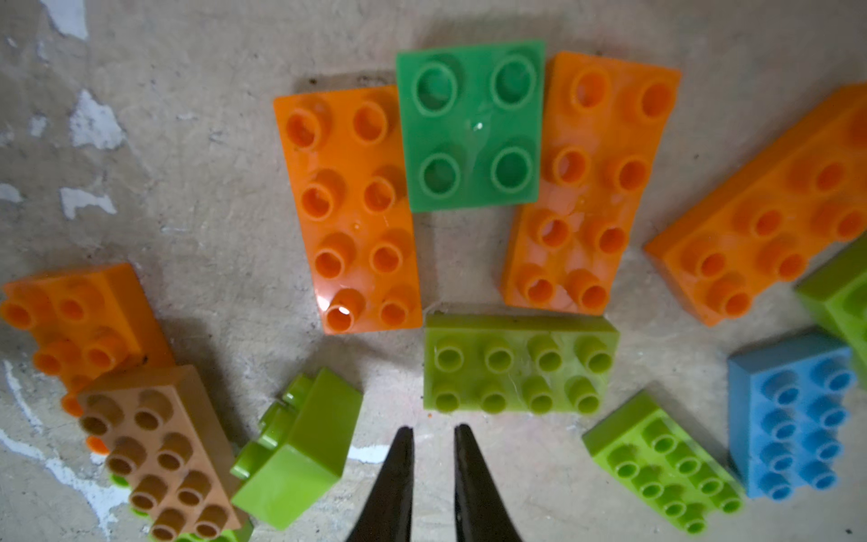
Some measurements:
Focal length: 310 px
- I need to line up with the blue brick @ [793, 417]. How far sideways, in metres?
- 0.13 m to the right
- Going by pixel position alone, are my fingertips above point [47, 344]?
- No
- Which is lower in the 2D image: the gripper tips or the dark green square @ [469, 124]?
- The gripper tips
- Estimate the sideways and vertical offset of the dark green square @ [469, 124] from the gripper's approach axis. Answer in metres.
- 0.01 m to the right; 0.08 m up
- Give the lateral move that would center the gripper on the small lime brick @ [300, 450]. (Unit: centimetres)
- 4 cm to the left
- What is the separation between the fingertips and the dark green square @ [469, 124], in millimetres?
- Roughly 85 mm
